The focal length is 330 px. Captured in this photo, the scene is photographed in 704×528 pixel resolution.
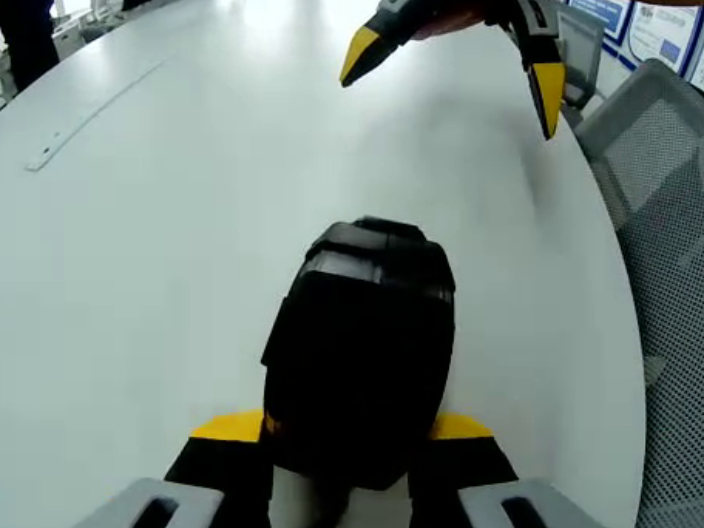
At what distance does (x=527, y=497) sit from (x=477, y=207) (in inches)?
7.75

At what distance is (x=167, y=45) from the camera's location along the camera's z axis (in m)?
0.440

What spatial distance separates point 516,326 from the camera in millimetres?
168

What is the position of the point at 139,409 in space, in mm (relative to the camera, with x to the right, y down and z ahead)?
(-108, 74, 128)

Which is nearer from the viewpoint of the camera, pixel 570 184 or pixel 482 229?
pixel 482 229

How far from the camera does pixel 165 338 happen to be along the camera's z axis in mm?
152

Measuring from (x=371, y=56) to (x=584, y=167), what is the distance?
0.242m

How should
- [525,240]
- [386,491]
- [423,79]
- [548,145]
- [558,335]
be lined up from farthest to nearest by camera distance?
1. [423,79]
2. [548,145]
3. [525,240]
4. [558,335]
5. [386,491]

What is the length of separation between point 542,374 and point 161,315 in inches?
8.45

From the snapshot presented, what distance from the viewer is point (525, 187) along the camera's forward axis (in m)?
0.236

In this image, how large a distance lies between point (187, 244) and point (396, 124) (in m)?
0.201

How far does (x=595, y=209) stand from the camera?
0.232 m

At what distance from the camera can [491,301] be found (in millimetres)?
177

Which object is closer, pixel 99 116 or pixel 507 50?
pixel 99 116

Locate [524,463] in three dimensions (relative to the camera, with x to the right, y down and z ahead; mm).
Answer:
(86, 101, 125)

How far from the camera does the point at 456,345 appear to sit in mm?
161

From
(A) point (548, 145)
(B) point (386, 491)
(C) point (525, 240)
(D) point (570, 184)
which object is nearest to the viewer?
(B) point (386, 491)

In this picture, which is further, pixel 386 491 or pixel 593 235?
pixel 593 235

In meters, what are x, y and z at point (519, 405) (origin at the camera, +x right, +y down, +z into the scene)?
(0.087, 0.074, 0.143)

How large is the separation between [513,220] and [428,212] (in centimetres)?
6.6

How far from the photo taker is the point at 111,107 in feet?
0.984

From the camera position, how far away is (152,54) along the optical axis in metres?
0.414

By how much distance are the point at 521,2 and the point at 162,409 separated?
1.061ft
